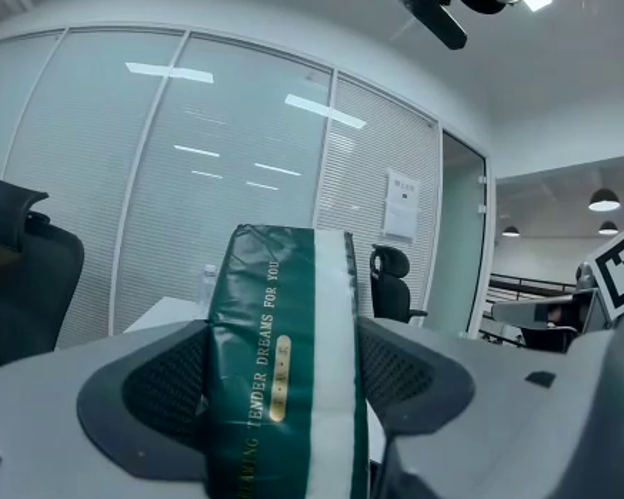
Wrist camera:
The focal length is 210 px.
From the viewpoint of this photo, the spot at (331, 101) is 1260 mm away.
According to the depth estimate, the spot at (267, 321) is 92 mm from the camera.
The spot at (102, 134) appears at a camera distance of 762 mm.
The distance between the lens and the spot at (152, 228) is 955 mm.
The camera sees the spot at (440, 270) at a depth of 1877 mm.
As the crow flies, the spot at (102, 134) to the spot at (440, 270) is 2742 mm.
